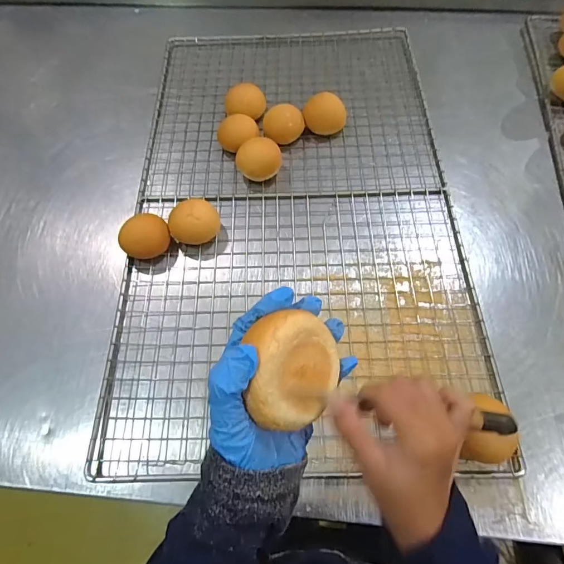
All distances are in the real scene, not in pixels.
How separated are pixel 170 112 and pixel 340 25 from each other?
1.530 feet

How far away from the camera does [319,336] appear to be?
0.256m

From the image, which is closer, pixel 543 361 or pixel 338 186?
pixel 543 361

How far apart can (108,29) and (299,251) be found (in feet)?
2.425

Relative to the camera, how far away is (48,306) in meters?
0.593

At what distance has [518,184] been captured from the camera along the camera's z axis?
2.194 ft

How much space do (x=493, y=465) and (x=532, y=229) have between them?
0.375 m

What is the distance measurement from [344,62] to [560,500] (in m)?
0.847

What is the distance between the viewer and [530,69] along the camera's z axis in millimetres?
776

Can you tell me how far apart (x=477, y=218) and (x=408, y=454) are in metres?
0.514

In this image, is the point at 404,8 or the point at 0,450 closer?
the point at 0,450

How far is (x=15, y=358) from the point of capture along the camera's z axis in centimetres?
56.2

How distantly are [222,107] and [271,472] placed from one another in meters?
0.710

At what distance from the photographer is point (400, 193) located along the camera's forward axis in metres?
0.660

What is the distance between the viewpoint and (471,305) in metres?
0.569

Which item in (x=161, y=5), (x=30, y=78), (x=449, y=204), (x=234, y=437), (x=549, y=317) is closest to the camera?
(x=234, y=437)

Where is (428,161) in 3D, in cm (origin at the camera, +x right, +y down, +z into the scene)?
(26.2, -21.5, 68.6)

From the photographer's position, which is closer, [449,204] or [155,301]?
[155,301]

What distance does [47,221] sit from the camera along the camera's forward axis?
660 millimetres

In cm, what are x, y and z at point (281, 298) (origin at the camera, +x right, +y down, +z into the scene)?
(-0.1, 1.1, 25.8)

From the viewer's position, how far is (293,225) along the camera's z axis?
25.43 inches

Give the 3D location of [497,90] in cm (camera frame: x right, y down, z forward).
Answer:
(42.9, -38.1, 76.2)

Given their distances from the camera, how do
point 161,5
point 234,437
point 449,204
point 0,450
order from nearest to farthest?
1. point 234,437
2. point 0,450
3. point 449,204
4. point 161,5
